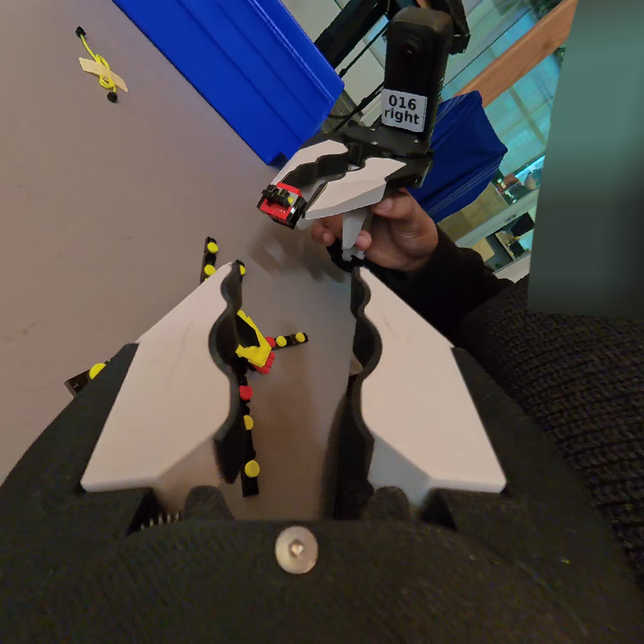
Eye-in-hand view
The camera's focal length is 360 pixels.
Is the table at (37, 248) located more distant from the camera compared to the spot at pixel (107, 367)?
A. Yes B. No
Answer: A
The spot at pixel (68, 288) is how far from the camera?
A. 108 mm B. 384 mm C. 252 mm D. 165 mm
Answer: D
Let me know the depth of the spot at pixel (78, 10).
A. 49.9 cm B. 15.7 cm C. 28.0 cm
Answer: C
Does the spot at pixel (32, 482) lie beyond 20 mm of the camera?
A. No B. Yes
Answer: B
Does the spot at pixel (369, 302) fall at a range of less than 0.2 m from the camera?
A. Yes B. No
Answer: A
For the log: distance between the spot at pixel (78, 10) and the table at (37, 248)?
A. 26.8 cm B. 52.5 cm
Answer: A
